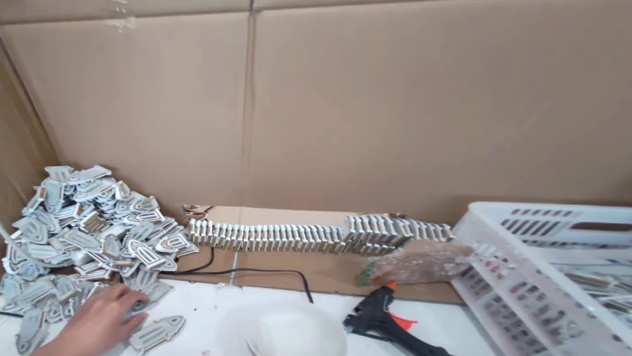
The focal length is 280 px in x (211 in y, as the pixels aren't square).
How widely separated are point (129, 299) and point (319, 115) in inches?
17.00

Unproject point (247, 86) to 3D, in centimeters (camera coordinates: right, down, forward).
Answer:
(-9.5, -16.5, 41.9)

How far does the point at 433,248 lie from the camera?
18.05 inches

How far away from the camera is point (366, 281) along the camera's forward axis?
1.515 feet

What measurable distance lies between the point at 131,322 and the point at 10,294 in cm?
21.7

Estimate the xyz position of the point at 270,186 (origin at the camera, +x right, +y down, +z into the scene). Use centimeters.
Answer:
(-7.8, 1.8, 51.6)

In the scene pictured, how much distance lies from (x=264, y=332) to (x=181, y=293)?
0.517 ft

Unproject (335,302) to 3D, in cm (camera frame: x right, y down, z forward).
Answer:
(3.3, 24.5, 42.1)

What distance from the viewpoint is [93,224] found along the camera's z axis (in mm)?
378

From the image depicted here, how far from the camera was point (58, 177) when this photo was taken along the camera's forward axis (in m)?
0.370

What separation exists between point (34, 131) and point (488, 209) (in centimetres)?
73.9

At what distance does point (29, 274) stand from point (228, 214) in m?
0.421

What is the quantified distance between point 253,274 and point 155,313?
177 mm

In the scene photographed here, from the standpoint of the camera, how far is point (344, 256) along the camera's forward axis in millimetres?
547

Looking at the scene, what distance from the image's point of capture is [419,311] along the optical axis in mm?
454

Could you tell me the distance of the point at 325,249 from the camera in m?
0.541

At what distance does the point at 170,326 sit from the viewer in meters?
0.295

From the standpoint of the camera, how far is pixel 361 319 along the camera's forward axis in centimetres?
38.9
